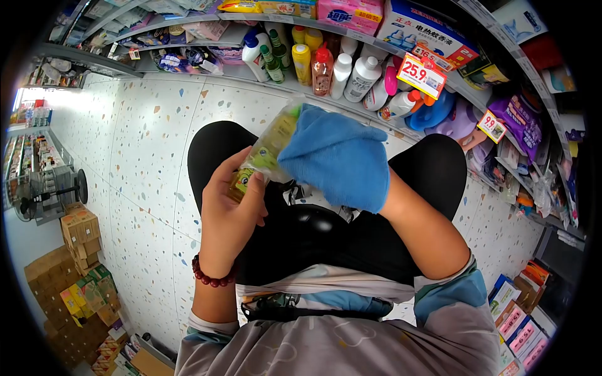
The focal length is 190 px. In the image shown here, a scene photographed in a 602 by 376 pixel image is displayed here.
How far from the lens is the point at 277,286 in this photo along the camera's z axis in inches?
12.97

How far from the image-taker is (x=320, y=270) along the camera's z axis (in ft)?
1.113

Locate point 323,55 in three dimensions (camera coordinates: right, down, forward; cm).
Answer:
(6.5, -33.4, 40.8)

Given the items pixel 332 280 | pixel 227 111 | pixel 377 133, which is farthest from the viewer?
pixel 227 111

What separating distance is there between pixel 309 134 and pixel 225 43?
495mm

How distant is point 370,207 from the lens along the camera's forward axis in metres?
0.197

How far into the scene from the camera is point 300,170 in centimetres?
20.6

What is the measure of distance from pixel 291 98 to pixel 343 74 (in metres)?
0.240

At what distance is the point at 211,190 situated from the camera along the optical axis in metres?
0.218

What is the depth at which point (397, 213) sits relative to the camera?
0.202 m

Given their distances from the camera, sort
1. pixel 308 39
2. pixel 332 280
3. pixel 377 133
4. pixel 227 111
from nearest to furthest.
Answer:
pixel 377 133 → pixel 332 280 → pixel 308 39 → pixel 227 111

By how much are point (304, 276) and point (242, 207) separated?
0.659 feet

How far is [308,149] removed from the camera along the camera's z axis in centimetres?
19.3

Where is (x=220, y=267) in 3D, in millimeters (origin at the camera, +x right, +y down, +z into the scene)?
(-95, 99, 209)

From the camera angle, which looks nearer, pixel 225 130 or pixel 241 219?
pixel 241 219

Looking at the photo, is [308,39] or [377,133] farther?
[308,39]

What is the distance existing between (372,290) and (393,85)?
48.1 centimetres

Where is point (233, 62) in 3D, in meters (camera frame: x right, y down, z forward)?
(-0.252, -0.483, 0.610)

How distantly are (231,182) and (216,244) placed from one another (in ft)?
0.267

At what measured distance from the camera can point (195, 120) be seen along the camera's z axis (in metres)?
0.781

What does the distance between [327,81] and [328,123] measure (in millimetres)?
417

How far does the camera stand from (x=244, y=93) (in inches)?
29.77
